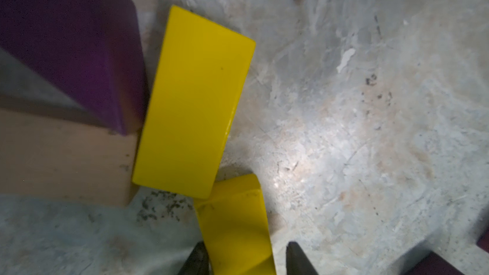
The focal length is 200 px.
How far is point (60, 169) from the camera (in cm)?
7.0
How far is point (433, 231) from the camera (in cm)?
12.9
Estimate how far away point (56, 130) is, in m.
0.067
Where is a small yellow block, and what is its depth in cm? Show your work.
Pixel: (206, 55)
Edges: (152, 94), (234, 113)
Span in pixels = √((234 − 152)² + (113 − 94)²) = 84 px
Real span ≈ 2.9 cm
Distance = focal length × real span / span in pixels = 200 × 2.9 / 84 = 6.9 cm
